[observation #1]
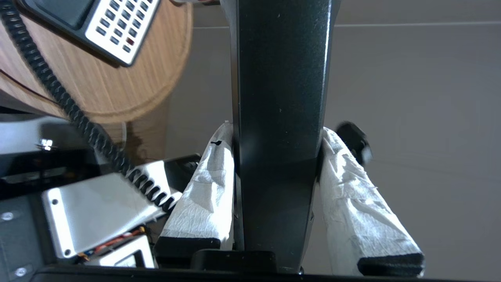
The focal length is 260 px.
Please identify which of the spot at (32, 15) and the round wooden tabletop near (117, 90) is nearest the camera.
the spot at (32, 15)
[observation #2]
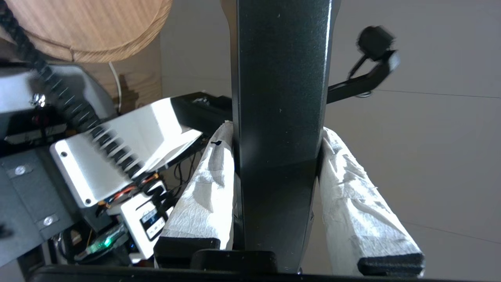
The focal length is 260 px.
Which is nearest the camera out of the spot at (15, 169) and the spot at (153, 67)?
the spot at (15, 169)
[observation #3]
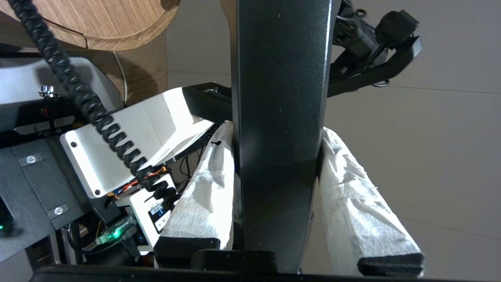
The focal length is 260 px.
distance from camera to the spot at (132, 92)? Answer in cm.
approx. 110.1 cm
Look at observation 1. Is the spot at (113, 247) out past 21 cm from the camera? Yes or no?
yes
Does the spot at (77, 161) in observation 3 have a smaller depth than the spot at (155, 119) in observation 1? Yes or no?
yes
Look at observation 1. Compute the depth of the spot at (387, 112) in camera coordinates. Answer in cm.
approx. 92.5 cm
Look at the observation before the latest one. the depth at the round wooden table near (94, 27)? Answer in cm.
approx. 35.1 cm
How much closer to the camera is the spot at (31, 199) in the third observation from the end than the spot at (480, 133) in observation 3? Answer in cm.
39.9 cm
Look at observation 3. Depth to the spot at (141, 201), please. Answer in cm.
approx. 50.6 cm
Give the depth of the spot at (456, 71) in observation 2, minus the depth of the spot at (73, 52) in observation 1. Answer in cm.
46.8 cm
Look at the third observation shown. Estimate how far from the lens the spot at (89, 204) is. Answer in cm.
approx. 46.0 cm
